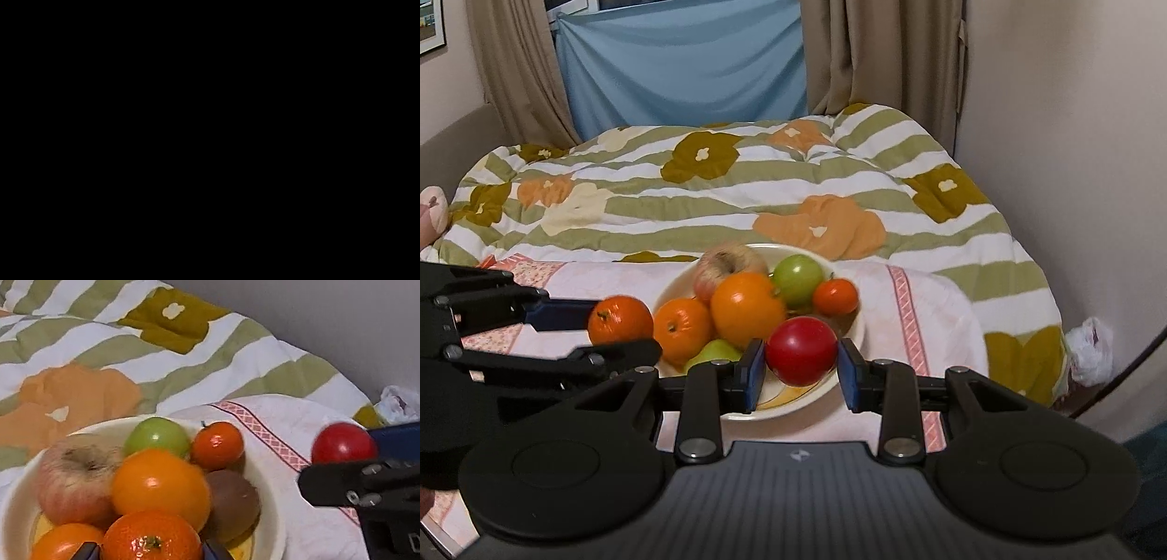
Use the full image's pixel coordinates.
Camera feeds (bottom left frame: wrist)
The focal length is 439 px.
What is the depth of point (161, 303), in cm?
94.4
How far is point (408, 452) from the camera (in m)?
0.166
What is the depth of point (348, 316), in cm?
88.5
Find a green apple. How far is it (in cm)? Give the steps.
Position in the image: (157, 436)
Edges: (127, 437), (192, 439)
Size in the image = sqrt((192 - 127)^2 + (439 - 437)^2) = 65 px
True size: about 4.8 cm
Distance = focal length * true size / size in the image = 439 * 4.8 / 65 = 32.4 cm
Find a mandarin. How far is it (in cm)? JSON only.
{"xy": [151, 559], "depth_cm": 13.4}
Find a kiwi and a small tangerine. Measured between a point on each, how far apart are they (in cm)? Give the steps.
Kiwi: at (235, 502), depth: about 28.9 cm
Small tangerine: at (217, 444), depth: about 30.9 cm
Offset in the image plane: about 4.0 cm
Depth offset = 30.9 - 28.9 = 2.0 cm
Distance = sqrt(offset in the image plane^2 + depth offset^2) = sqrt(4.0^2 + 2.0^2) = 4.5 cm
